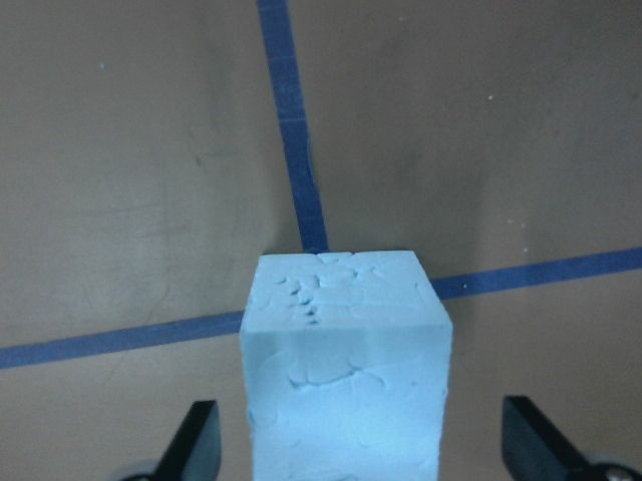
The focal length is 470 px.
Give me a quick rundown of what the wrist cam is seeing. A pale blue, box-shaped object with a dented surface sits on a grey-brown surface speckled with small light marks. Dark blue stripes run across the surface and lead up to the object. Dark gripper fingers poke in at the lower left and lower right.
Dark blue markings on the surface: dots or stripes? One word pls Stripes
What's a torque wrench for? Tightening bolts to a set torque
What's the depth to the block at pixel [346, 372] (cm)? 13.4
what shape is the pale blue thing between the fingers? It's a rectangular box shape.
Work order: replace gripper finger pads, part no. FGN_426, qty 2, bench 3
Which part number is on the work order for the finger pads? The part number is FGN_426.
